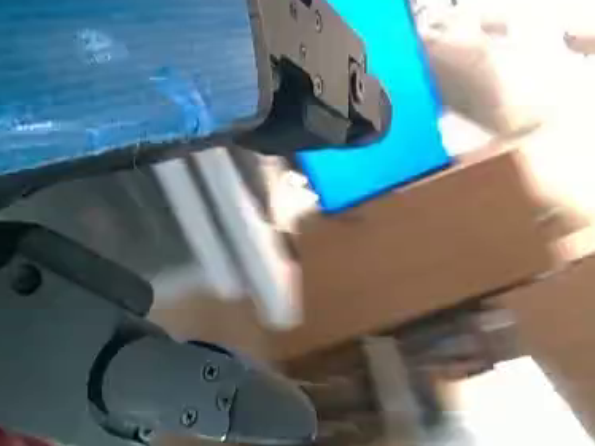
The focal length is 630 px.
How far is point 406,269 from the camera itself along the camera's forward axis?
3983 millimetres

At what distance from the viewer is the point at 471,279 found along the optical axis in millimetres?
3783

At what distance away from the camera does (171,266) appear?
1.627 m

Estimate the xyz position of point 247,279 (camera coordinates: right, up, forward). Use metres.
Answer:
(-0.111, -0.126, 1.374)

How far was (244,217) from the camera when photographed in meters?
1.302

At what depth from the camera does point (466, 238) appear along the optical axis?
155.62 inches

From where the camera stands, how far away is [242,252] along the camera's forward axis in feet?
4.338

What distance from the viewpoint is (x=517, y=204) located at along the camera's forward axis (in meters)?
3.954

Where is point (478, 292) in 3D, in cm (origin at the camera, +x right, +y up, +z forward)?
(106.9, -41.5, 372.3)

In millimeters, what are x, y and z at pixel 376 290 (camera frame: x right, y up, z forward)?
(498, -434, 3977)

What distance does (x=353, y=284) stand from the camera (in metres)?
4.065

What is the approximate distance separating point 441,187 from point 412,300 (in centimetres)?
85.1

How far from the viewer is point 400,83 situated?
1385 mm
